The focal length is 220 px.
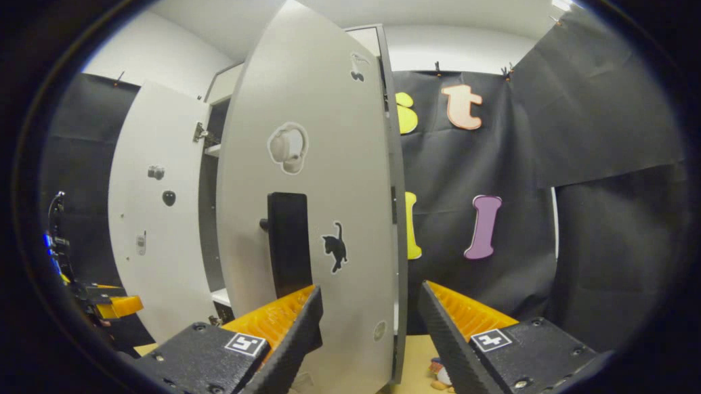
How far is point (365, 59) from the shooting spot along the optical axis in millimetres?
330

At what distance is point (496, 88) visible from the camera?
0.749 metres

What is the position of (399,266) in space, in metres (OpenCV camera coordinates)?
(0.078, 0.127, 0.325)

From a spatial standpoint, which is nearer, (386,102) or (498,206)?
(386,102)

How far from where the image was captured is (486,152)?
0.746m

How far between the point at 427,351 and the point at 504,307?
43.1 cm

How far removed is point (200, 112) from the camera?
1.461ft

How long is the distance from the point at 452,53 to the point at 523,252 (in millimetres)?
1246

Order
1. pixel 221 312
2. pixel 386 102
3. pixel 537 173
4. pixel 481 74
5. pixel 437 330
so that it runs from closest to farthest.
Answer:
1. pixel 437 330
2. pixel 386 102
3. pixel 221 312
4. pixel 537 173
5. pixel 481 74

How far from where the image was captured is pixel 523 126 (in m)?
0.671

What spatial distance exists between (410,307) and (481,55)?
157.3 centimetres

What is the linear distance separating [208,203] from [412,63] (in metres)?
1.196

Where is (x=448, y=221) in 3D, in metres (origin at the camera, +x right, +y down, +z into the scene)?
(0.387, 0.111, 0.782)

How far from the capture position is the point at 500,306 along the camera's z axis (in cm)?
67.6

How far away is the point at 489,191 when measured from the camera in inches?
28.91

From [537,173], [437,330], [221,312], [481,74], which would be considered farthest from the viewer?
[481,74]

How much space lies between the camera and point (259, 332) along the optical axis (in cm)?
8.2

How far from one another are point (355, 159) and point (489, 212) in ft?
2.374

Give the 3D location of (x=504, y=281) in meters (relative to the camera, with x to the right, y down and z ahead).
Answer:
(0.660, 0.419, 0.686)

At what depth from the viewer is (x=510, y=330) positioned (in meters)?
0.058

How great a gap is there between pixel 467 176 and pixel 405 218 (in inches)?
23.52

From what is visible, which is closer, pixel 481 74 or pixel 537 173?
pixel 537 173

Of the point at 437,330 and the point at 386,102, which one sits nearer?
the point at 437,330
